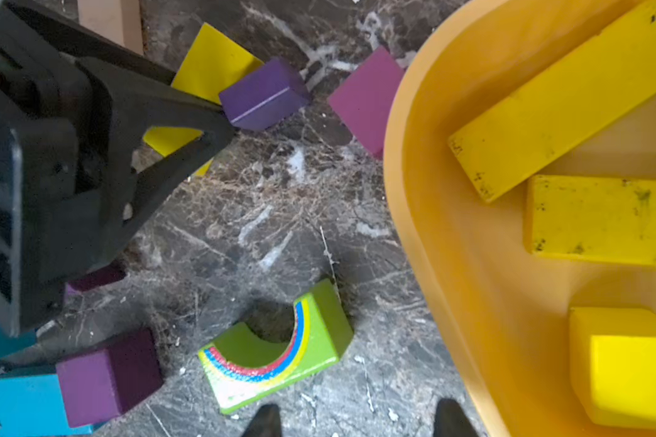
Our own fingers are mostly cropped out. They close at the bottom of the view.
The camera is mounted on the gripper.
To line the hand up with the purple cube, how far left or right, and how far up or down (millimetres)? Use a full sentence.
To line the gripper up with the purple cube, it should move 38 mm left and 41 mm up.
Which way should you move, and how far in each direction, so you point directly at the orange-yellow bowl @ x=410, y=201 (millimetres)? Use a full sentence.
To face the orange-yellow bowl head-on, the hand should translate 15 mm right and 26 mm up.
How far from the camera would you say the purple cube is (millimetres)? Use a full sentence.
The z-distance from the camera to the purple cube is 174 mm.
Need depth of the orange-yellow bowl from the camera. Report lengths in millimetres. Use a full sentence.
The orange-yellow bowl appears at a camera distance of 128 mm.
